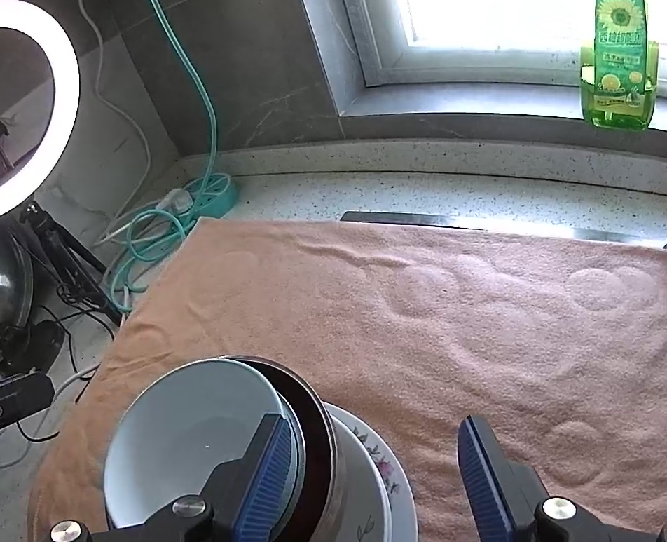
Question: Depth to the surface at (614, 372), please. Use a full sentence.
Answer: The distance between the lens and the surface at (614, 372) is 262 mm.

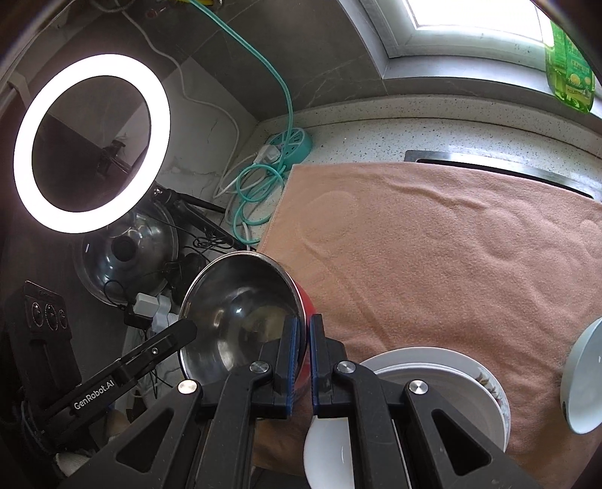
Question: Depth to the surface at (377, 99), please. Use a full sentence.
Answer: The distance between the lens and the surface at (377, 99) is 339 mm.

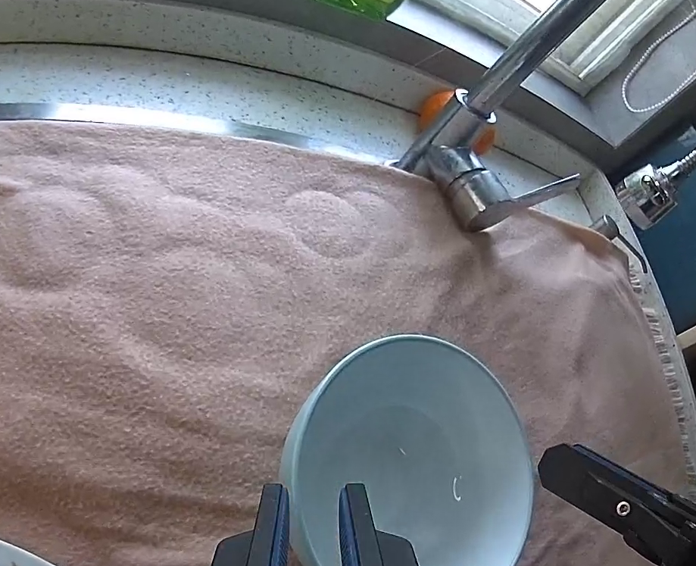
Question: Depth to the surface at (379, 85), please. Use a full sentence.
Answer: The distance between the lens and the surface at (379, 85) is 439 mm.

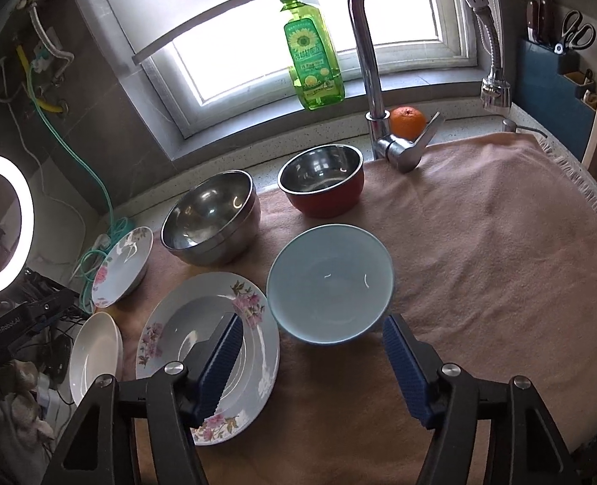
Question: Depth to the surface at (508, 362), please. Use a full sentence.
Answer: The distance between the lens and the surface at (508, 362) is 165 mm.

